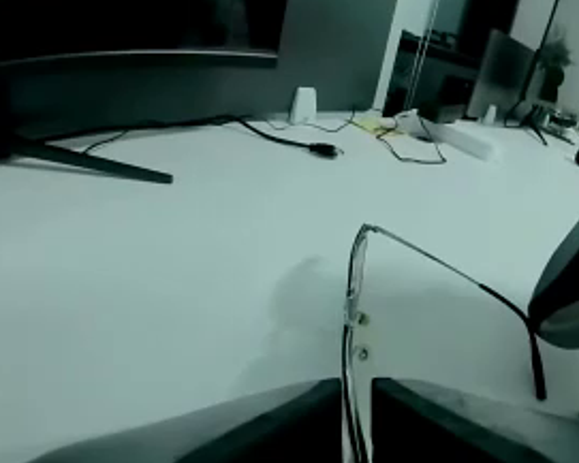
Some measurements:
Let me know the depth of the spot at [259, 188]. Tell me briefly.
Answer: Approximately 32.8cm.
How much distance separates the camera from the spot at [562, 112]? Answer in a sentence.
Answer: I'd estimate 88.2cm.
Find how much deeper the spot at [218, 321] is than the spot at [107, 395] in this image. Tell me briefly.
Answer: Roughly 4.4cm.
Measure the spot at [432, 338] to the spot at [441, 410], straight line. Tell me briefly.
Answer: About 12.1cm apart.
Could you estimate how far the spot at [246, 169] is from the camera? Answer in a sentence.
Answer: The spot at [246, 169] sits about 35.8cm away.
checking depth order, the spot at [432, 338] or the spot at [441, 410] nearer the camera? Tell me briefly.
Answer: The spot at [441, 410], it seems.
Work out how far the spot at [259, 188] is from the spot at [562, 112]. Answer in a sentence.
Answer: I'd say 123.6cm.
